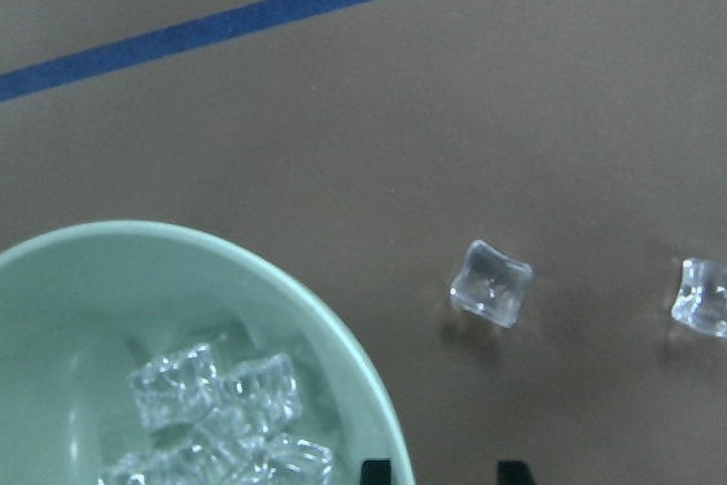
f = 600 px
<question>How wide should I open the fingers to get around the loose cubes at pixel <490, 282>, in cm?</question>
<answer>about 2.0cm</answer>
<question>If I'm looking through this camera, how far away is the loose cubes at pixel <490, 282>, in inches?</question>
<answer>about 7.0in</answer>
